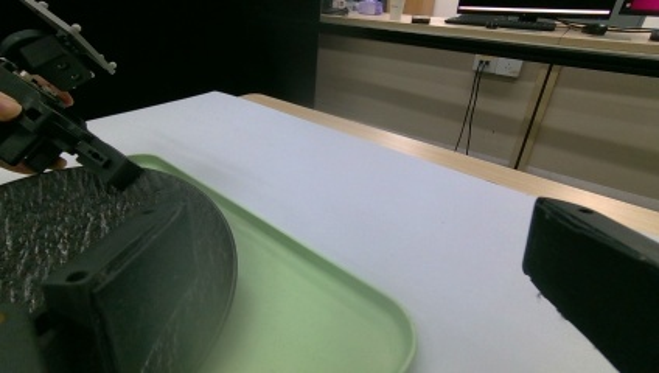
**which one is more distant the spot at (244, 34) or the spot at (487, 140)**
the spot at (487, 140)

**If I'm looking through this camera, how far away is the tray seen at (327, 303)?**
about 0.232 m

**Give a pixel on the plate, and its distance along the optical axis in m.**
(94, 210), 0.264 m

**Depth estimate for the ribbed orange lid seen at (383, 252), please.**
This image doesn't seem to have a ribbed orange lid in it.

